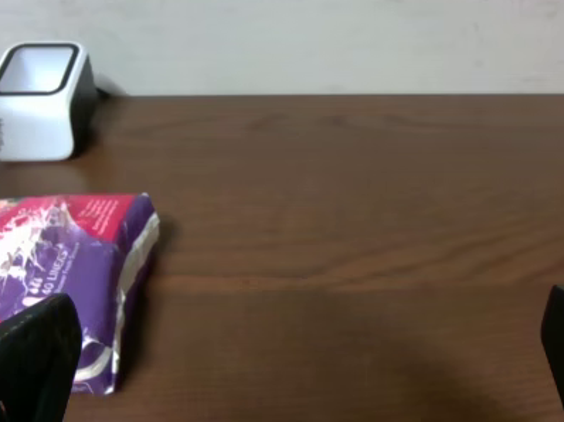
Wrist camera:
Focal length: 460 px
how far do I still have to push forward to be even with the red packet at (24, 274)
Report lengths in inches. Answer: 4.9 inches
How far are the pincers' tips from the scanner at (36, 99) in inches? Answer: 16.8 inches
The red packet at (24, 274), relative to the gripper: left side or right side? Answer: Left
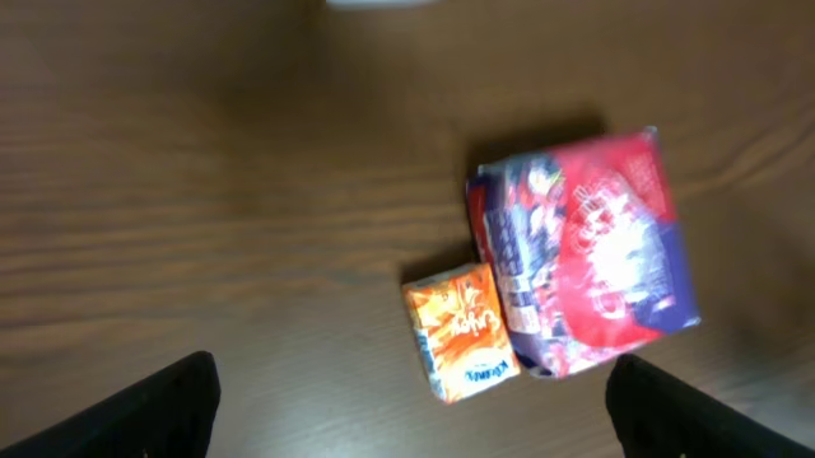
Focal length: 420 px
how far do I still have to push forward to be even with the orange packet at (461, 331)
Report lengths in inches. Answer: 4.8 inches
How far are the pincers' tips from the red packet at (585, 248) in inches? Answer: 6.8 inches
The orange packet at (461, 331), relative to the gripper: left side or right side? Answer: Right
